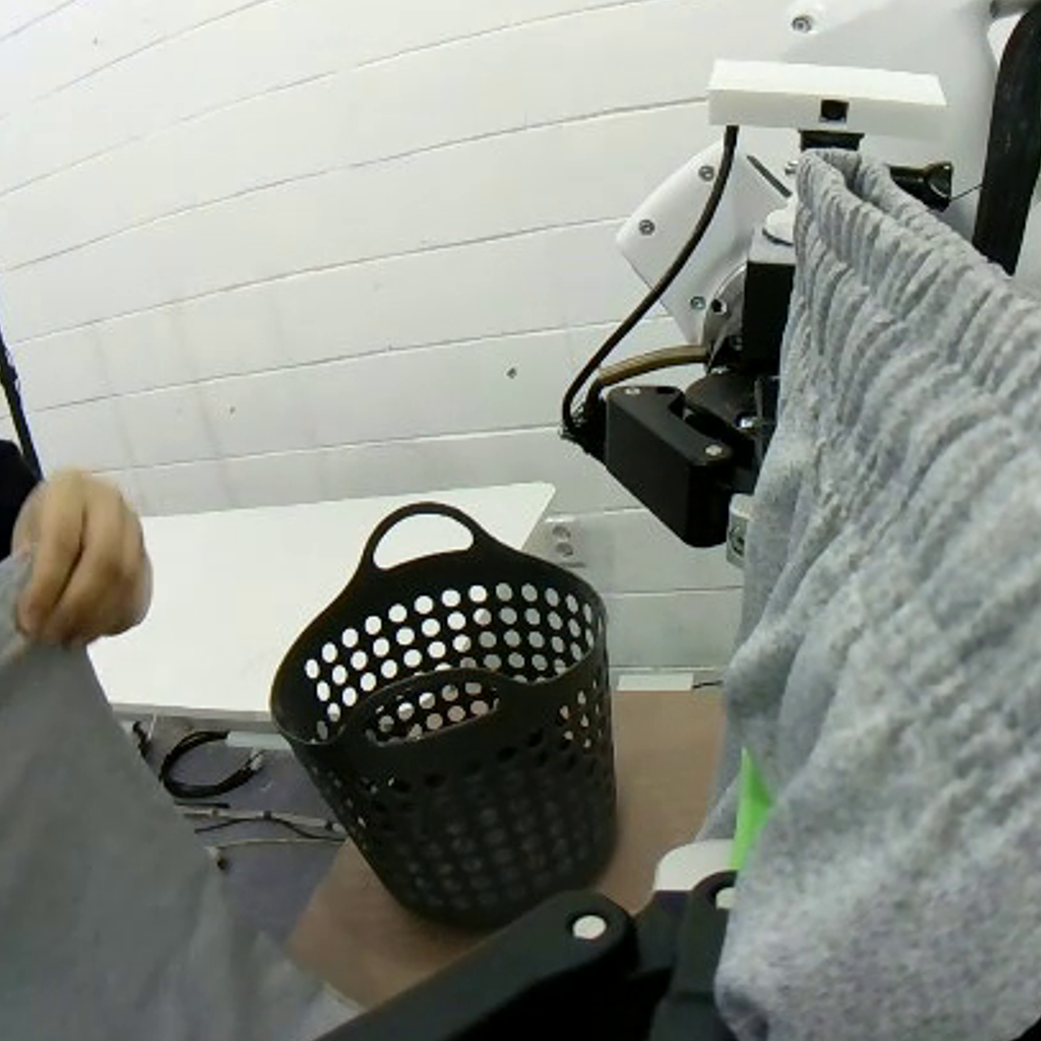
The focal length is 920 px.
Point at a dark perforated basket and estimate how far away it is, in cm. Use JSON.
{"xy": [471, 737], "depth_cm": 52.8}
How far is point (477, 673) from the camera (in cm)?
71.0
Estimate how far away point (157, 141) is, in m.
1.750
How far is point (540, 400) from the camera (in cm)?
185.8
